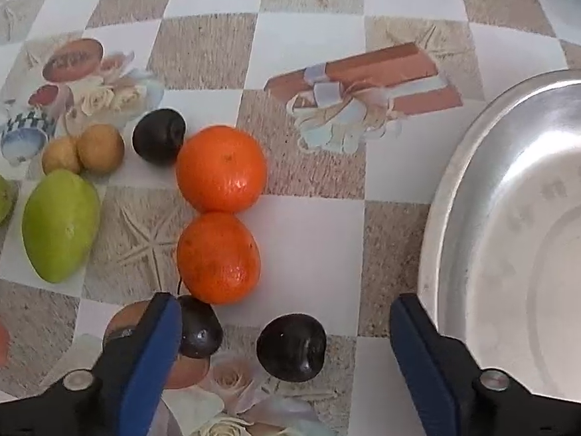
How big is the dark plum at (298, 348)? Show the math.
Physical size: about 2.7 cm
Edges: (255, 348), (326, 348)
Size in pixels = 326 - 255 = 71 px
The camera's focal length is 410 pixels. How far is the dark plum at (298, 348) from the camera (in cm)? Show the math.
Distance from the camera = focal length * physical size / size in pixels = 410 * 2.7 / 71 = 15.6 cm
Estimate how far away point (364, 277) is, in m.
0.169
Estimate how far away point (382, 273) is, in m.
0.169
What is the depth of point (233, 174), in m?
0.164
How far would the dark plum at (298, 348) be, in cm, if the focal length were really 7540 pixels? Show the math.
Distance from the camera = focal length * physical size / size in pixels = 7540 * 2.7 / 71 = 286.7 cm
